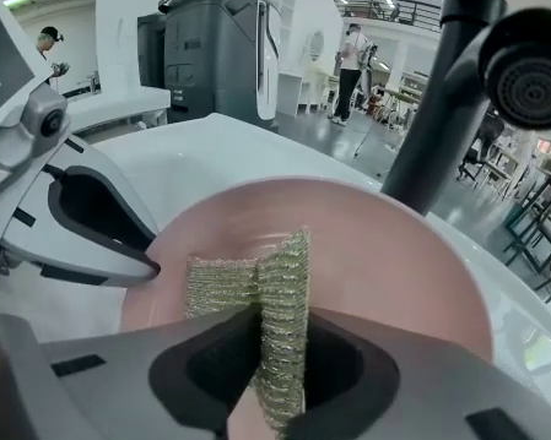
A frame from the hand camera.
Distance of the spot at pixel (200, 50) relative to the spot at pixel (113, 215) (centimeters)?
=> ~105.3 cm
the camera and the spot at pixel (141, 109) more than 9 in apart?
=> yes
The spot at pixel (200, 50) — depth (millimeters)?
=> ~683 mm
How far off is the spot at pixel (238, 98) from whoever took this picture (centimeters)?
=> ~93.1 cm
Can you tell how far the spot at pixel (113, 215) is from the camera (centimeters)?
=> ~10.6 cm
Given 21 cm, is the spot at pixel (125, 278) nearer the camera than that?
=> yes
